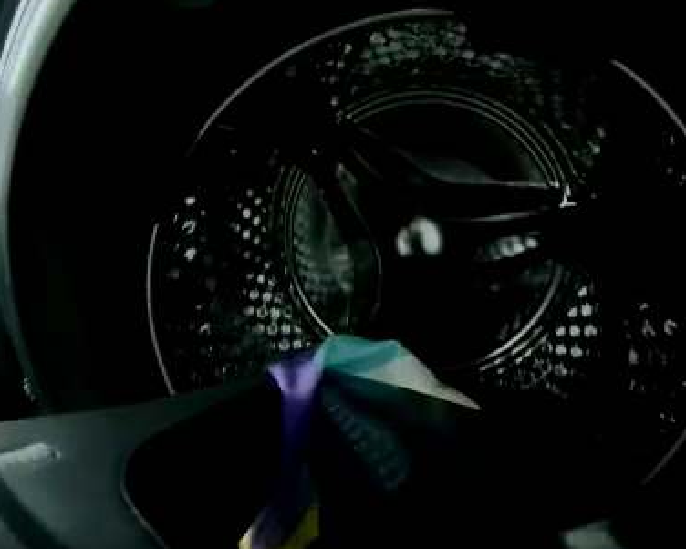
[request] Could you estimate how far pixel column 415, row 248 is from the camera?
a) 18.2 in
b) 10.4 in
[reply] a
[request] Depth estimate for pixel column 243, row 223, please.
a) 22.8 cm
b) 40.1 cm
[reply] b
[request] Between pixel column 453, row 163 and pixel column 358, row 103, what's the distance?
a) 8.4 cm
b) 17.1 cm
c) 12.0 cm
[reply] b
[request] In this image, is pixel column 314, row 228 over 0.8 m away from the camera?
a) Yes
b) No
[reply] b
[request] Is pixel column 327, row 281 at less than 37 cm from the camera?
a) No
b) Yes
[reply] a
